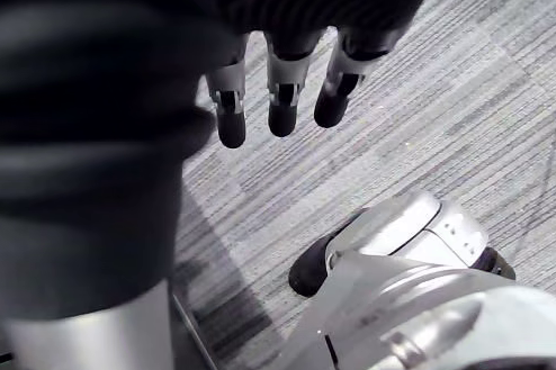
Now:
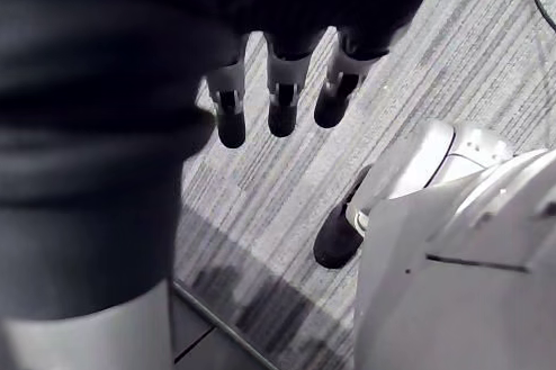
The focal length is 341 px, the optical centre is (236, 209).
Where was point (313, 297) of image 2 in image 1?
[273, 315]
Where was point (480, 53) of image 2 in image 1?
[504, 143]
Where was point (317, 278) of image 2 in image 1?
[283, 298]
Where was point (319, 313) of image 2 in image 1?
[273, 332]
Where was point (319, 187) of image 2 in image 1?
[315, 213]
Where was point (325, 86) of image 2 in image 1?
on the gripper
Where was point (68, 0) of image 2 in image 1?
on the gripper
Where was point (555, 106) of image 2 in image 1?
out of view
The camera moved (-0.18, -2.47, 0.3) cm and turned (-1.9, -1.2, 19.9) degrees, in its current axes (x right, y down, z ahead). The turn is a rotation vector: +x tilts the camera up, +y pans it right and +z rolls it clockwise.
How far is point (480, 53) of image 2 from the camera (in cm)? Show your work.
Match in image 1: (504, 143)
Lens distortion: small
Without the rotation = (504, 143) rotated by (1.9, 1.2, -19.9) degrees = (477, 39)
Shift in y = 39 − 53 = -14 px
Pixels from centre = 39 − 209 = -170 px
Depth = (focal length × move down − pixels from centre × move ahead) / shift = (341 × (-2.47) − (-170) × 0.3) / (-14) = (-842.27 − (-51)) / (-14) = -791.27 / (-14) = 56.5 cm
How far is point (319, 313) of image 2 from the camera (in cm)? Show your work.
Match in image 1: (273, 332)
Lens distortion: small
Without the rotation = (273, 332) rotated by (1.9, 1.2, -19.9) degrees = (317, 299)
Shift in y = 299 − 313 = -14 px
Pixels from centre = 299 − 209 = 90 px
Depth = (focal length × move down − pixels from centre × move ahead) / shift = (341 × (-2.47) − 90 × 0.3) / (-14) = (-842.27 − 27) / (-14) = -869.27 / (-14) = 62.1 cm
